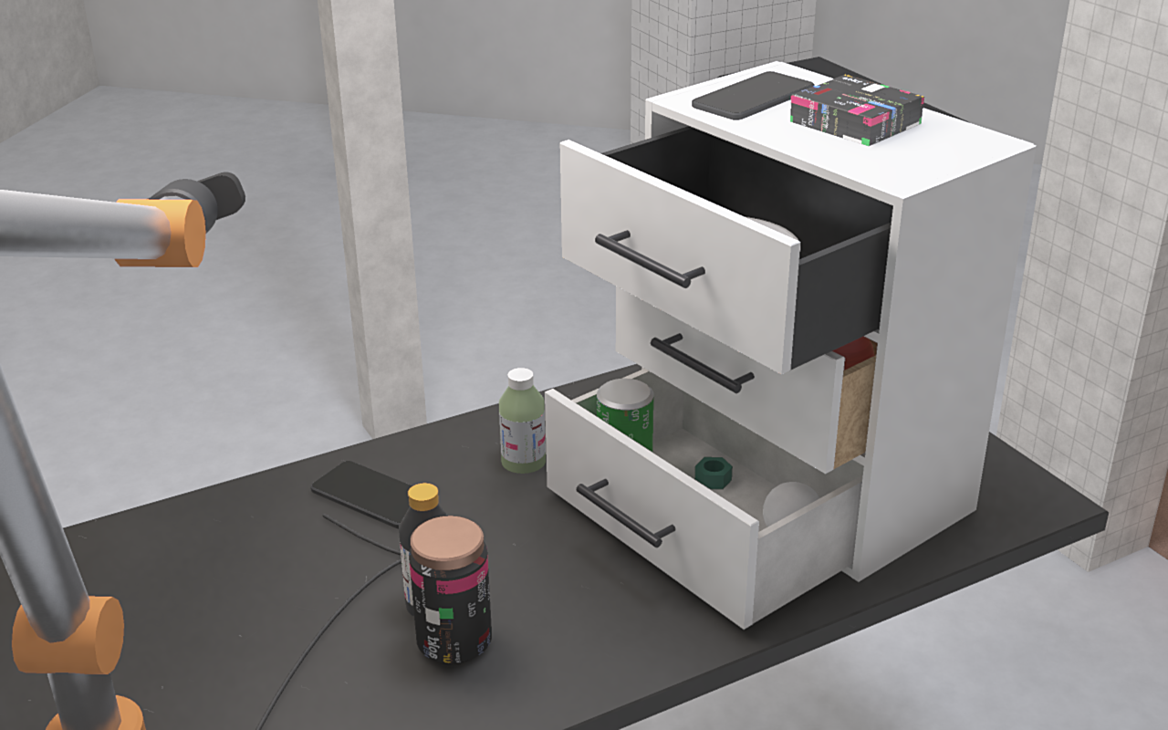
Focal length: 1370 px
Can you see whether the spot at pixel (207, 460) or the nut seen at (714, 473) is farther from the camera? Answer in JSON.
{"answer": "spot at pixel (207, 460)"}
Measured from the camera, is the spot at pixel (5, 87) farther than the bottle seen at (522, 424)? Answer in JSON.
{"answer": true}
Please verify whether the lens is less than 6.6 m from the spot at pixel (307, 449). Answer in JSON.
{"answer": true}
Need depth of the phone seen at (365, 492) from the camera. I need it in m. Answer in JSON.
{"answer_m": 1.63}
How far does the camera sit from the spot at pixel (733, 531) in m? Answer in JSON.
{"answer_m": 1.37}
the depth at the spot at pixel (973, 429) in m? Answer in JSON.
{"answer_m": 1.53}
